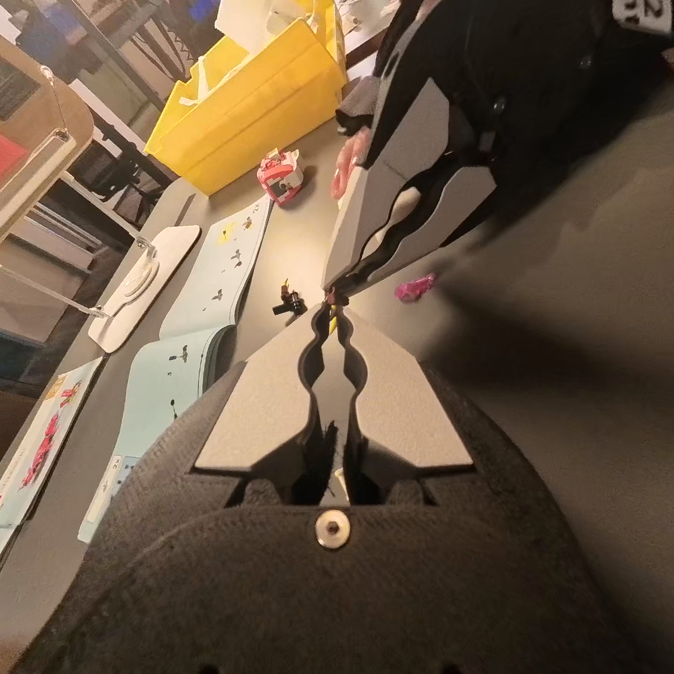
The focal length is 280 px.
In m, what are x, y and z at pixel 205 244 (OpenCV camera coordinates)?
(-0.185, -0.130, 0.399)

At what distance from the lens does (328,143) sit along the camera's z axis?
14.13 inches

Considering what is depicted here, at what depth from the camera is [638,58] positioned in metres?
0.188

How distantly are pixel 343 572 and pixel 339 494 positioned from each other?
0.122 m

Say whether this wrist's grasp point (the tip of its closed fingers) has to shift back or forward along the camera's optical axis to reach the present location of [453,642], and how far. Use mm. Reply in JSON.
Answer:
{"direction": "back", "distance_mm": 113}

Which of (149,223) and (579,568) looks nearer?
(579,568)

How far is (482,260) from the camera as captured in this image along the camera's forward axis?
0.179 meters

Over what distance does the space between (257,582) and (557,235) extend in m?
0.207

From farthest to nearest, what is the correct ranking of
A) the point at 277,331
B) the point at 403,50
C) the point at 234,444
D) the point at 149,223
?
the point at 149,223 → the point at 277,331 → the point at 403,50 → the point at 234,444

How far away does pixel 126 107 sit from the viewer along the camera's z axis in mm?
4267

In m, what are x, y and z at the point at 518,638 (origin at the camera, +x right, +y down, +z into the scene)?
(0.025, 0.042, 0.039)

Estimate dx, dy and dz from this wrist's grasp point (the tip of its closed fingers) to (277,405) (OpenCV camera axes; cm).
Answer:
(-1.7, 3.4, -7.3)

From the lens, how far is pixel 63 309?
3183 mm

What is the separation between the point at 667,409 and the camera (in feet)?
0.363

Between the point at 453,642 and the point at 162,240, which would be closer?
the point at 453,642

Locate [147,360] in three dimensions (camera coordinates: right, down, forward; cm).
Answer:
(-19.3, 2.4, 28.9)

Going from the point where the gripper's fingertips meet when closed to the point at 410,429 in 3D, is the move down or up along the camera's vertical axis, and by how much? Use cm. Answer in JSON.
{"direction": "down", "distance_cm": 3.9}

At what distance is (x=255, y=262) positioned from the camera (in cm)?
31.3

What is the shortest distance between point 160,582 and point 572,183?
0.252 meters

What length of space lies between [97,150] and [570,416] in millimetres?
3442

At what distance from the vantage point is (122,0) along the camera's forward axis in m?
1.673

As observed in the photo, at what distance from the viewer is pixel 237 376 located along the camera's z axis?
0.090 meters

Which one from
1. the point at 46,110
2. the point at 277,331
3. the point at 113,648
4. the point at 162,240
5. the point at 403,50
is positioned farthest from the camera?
the point at 162,240

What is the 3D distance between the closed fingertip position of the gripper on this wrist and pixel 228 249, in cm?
26.5

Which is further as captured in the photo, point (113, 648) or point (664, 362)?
point (664, 362)

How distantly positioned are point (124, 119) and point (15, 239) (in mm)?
2730

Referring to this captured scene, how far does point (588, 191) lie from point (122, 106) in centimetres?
611.6
